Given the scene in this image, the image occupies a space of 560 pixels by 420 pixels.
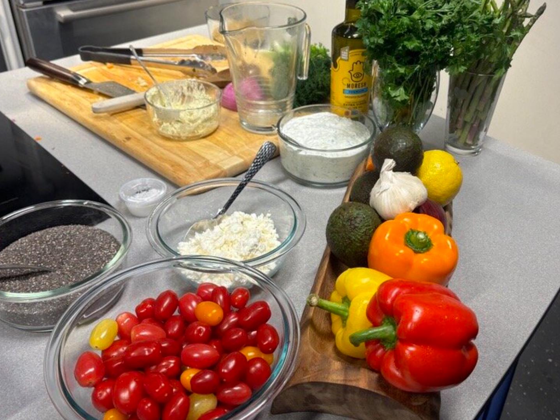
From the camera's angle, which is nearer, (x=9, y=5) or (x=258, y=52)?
(x=258, y=52)

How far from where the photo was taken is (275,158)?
3.93ft

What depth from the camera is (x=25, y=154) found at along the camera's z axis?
1218 millimetres

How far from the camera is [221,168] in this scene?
3.65ft

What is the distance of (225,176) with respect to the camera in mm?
1119

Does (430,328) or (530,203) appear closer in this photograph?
(430,328)

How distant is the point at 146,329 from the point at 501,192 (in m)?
0.78

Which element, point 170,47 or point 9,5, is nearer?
point 170,47

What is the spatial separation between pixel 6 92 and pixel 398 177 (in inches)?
48.5

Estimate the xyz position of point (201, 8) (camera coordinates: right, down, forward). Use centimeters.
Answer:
(-44, -114, 296)

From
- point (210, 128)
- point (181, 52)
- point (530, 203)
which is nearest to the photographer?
point (530, 203)

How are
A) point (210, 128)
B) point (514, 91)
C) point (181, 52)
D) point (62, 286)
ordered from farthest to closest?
point (514, 91) > point (181, 52) > point (210, 128) > point (62, 286)

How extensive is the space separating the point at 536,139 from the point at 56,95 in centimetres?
165

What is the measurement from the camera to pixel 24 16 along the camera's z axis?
2.41 m

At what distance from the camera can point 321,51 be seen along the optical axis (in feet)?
4.54

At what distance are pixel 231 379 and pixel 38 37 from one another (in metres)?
2.39

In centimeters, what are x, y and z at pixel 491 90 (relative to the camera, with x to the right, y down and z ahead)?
(43, -24, 105)

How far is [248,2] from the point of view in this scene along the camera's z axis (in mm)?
1248

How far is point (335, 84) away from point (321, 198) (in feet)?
0.96

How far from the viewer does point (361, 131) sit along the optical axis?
1110mm

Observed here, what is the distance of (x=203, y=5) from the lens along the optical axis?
9.76ft

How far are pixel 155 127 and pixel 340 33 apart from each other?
0.48 metres

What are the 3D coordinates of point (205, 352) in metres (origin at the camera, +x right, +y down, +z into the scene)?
(-0.09, 0.17, 0.61)
